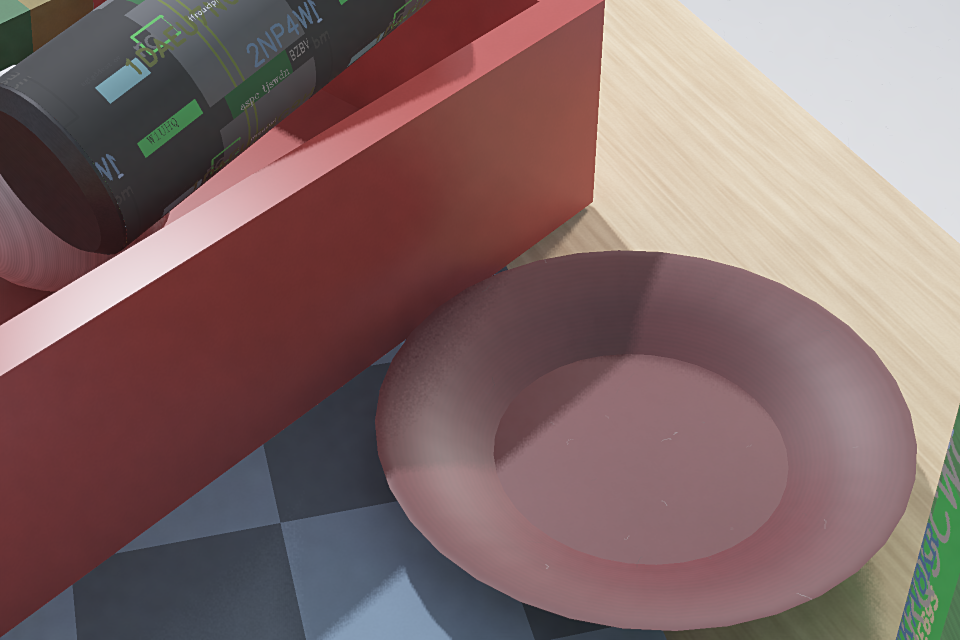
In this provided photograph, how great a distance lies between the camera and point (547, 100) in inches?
19.03

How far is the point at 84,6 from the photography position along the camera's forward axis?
0.548 m

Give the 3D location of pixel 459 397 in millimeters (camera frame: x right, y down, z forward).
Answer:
(-6, 21, 447)

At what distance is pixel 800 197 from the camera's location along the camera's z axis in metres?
0.537

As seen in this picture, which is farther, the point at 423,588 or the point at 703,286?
the point at 703,286

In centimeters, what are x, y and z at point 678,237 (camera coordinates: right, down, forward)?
(6.4, -2.6, 52.1)

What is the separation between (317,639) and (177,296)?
0.090m

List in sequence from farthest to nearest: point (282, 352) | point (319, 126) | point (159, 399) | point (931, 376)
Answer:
point (319, 126), point (931, 376), point (282, 352), point (159, 399)

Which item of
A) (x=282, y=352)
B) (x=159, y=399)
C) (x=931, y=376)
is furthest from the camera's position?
(x=931, y=376)

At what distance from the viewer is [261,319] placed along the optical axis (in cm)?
42.2

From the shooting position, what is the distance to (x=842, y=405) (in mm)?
442

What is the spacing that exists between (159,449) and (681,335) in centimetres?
15.4

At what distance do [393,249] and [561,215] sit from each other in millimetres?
84

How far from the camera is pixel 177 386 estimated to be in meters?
0.407

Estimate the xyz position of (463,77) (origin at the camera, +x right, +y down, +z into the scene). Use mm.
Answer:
(-5, -67, 451)

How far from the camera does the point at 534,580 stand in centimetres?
39.2

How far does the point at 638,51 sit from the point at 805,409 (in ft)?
0.673

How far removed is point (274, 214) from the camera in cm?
40.7

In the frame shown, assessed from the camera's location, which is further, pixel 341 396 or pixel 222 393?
pixel 341 396

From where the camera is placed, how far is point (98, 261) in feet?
1.522

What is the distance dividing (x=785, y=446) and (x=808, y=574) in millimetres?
56

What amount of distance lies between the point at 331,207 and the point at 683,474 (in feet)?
0.385

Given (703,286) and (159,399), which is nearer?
(159,399)
